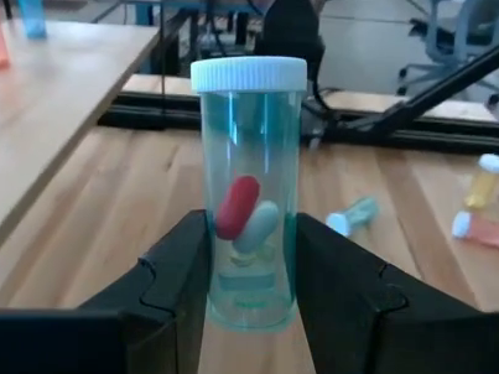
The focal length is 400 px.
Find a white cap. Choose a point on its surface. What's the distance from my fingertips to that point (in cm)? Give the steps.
Where the fingertips would meet: pixel (256, 232), depth: about 11.0 cm
White cap: pixel (243, 73), depth: about 8.7 cm
Ahead = object depth - fingertip depth = 8.7 - 11.0 = -2.3 cm
Right of the fingertips: about -0.5 cm
Down from the fingertips: about -3.8 cm
Distance = sqrt(ahead^2 + right^2 + down^2) = sqrt((-2.3)^2 + (-0.5)^2 + (-3.8)^2) = 4.5 cm
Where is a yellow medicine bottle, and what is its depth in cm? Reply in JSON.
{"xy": [493, 165], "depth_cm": 42.1}
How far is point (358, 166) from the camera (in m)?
0.513
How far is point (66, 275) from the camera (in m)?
0.353
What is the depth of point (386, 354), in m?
0.058
